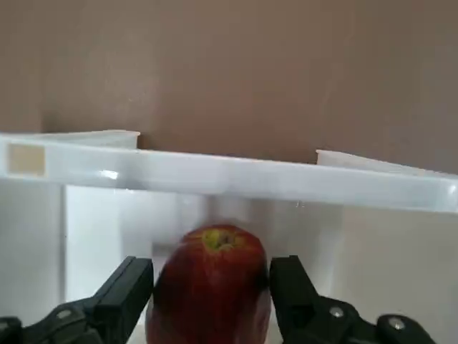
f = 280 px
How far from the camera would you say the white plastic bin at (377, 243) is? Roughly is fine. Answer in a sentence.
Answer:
That's 17 cm.
